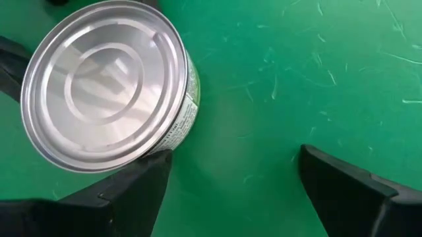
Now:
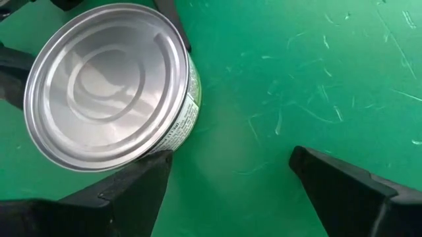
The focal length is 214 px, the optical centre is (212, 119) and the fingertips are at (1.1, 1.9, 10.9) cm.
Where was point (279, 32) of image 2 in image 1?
[275, 2]
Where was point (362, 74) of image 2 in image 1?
[355, 38]
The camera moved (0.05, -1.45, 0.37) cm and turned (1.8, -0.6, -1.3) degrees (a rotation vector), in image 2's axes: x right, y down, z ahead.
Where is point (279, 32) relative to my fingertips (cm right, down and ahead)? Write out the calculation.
Same point in image 1: (275, 2)
Lens distortion: small
Without the rotation = (275, 2) rotated by (-1.8, 0.6, 1.3) degrees = (279, 12)
Disparity in y = 12 - 32 = -20 px
Pixels from centre = 12 - 119 = -107 px
Depth = (focal length * move down - pixels from centre * move ahead) / disparity = (214 * (-1.45) - (-107) * 0.37) / (-20) = (-310.3 - (-39.59)) / (-20) = -270.71 / (-20) = 13.5 cm
Right of the camera = (x - centre x) * depth / focal length = (279 - 212) * 13.5 / 214 = 4.2 cm
Down from the camera = (y - centre y) * depth / focal length = (32 - 119) * 13.5 / 214 = -5.5 cm
From the fingertips = (right, down, depth) - fingertips = (4.2, -5.5, 13.5) - (1.1, 1.9, 10.9) = (3.1, -7.4, 2.6) cm
Between the fingers? no
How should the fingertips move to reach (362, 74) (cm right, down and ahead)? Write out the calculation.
Same point in image 1: (355, 38)
Lens distortion: small
Without the rotation = (355, 38) rotated by (-1.8, 0.6, 1.3) degrees = (358, 48)
Disparity in y = 48 - 74 = -26 px
Pixels from centre = 48 - 119 = -71 px
Depth = (focal length * move down - pixels from centre * move ahead) / disparity = (214 * (-1.45) - (-71) * 0.37) / (-26) = (-310.3 - (-26.27)) / (-26) = -284.03 / (-26) = 10.9 cm
Right of the camera = (x - centre x) * depth / focal length = (362 - 212) * 10.9 / 214 = 7.6 cm
Down from the camera = (y - centre y) * depth / focal length = (74 - 119) * 10.9 / 214 = -2.3 cm
From the fingertips = (right, down, depth) - fingertips = (7.6, -2.3, 10.9) - (1.1, 1.9, 10.9) = (6.5, -4.2, 0.0) cm
Between the fingers? no
